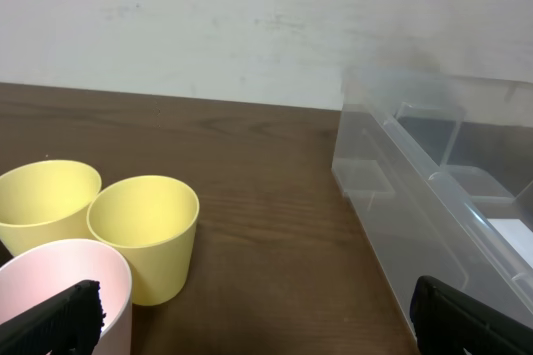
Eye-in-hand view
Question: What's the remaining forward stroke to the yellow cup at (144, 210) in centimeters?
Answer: 16.4

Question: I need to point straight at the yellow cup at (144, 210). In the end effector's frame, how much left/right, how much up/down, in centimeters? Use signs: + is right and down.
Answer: -8.9, 7.1

